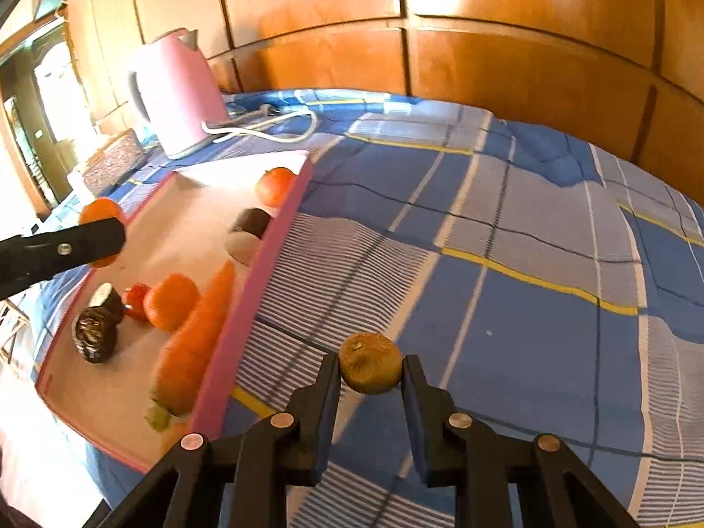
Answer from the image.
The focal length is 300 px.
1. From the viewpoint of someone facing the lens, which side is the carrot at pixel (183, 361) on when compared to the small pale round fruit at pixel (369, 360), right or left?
Right.
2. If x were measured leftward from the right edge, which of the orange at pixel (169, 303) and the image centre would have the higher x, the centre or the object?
The object.
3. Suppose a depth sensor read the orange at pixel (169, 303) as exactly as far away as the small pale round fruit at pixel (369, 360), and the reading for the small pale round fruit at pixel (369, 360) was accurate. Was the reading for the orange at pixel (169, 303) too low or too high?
Too low.
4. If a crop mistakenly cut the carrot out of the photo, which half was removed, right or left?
Left.
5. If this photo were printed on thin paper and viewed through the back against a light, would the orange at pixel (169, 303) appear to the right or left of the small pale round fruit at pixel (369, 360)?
Right.
